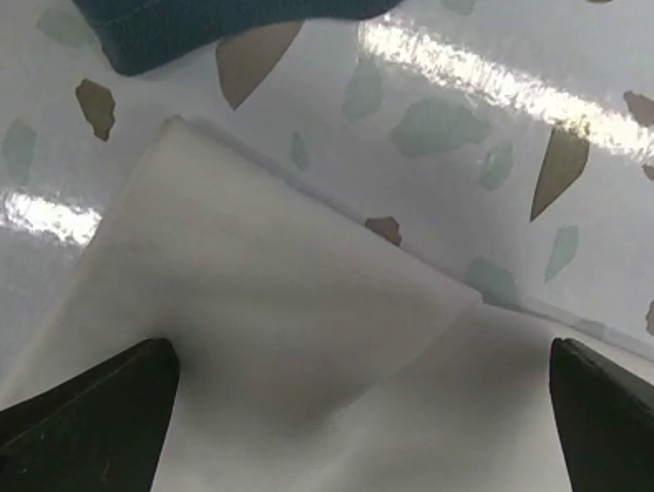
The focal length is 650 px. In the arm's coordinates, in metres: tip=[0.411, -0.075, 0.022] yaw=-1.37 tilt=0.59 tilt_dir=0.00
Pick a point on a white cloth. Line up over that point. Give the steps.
White cloth: at (361, 482)
Where the gripper would land: (357, 340)
Offset right in the picture: about 0.000 m
Offset up in the picture: about -0.039 m
Picture right, in the arm's axes = (cos(yaw), sin(yaw)) = (cos(-1.37), sin(-1.37)) = (0.199, -0.980)
Picture up, in the arm's axes = (-sin(yaw), cos(yaw)) = (0.980, 0.199)
Move = offset right * picture right + offset up * picture up = 0.000 * (0.199, -0.980) + (-0.039) * (0.980, 0.199) = (-0.038, -0.008) m
Goal = tip + move = (0.411, -0.075) + (-0.038, -0.008) = (0.373, -0.083) m
Distance to move = sqrt((-0.038)^2 + (-0.008)^2) = 0.039 m
Lined up already (within 0.02 m)? 0.039 >= 0.02, so no
